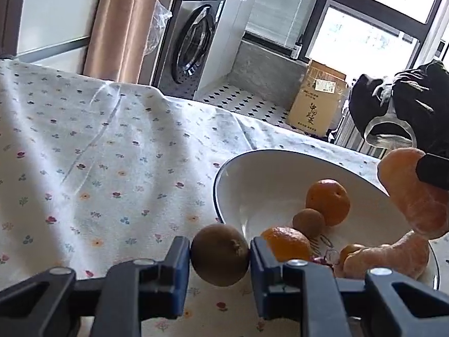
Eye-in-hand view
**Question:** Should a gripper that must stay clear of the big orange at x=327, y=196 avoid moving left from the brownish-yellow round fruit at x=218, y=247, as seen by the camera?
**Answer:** no

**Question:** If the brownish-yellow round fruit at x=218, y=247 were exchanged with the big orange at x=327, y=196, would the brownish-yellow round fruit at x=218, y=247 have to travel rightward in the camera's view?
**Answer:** yes

